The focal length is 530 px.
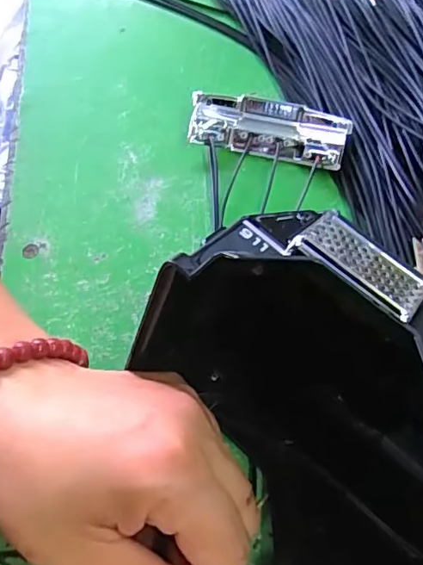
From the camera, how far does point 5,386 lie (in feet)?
0.65

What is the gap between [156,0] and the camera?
39.0 cm

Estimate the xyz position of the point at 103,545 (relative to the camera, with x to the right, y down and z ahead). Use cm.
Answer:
(-3.6, 8.5, 18.5)

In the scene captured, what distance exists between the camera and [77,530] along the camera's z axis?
17.9 cm

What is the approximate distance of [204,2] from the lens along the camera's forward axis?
1.277 feet

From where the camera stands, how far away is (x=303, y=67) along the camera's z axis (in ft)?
1.17

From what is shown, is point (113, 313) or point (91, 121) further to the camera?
point (91, 121)

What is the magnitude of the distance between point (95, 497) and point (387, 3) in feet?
1.20

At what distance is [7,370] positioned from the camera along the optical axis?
203mm

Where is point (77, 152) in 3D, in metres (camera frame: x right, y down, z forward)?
(-0.087, -0.085, 0.340)

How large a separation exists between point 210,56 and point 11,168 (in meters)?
0.16

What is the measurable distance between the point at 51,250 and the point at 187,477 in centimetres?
18.1

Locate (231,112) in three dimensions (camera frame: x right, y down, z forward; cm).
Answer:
(1.3, -11.0, 33.8)

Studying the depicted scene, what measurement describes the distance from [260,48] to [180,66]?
6.1 centimetres

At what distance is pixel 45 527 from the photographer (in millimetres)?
179

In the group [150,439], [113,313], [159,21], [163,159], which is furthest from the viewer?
[159,21]

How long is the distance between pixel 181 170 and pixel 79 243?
0.257ft

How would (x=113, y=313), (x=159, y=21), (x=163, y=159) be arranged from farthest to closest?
(x=159, y=21) > (x=163, y=159) > (x=113, y=313)

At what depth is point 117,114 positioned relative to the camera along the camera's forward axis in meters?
0.35

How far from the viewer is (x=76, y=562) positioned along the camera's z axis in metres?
0.18

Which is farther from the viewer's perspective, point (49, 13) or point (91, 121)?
point (49, 13)

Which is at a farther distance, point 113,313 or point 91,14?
point 91,14
